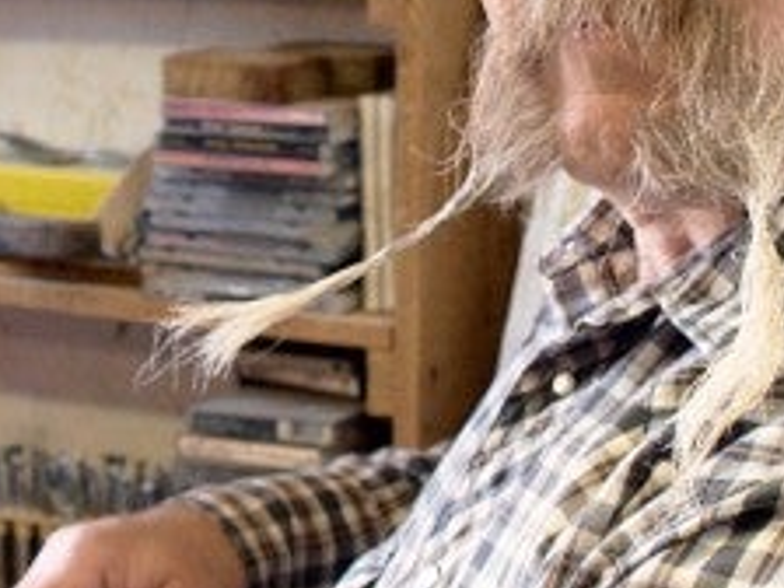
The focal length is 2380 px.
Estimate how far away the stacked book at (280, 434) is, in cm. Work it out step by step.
Endpoints: (177, 450), (381, 426)
Real size ≈ 18.3 cm
Apparent size = √((381 - 177)² + (450 - 426)²) = 205 px
Depth = focal length · real size / apparent size = 2380 · 18.3 / 205 = 212.5 cm
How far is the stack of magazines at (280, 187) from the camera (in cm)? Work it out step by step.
Endpoints: (266, 48), (266, 294)
Real size ≈ 21.6 cm
Apparent size = 294 - 48 = 246 px
Depth = focal length · real size / apparent size = 2380 · 21.6 / 246 = 209.0 cm
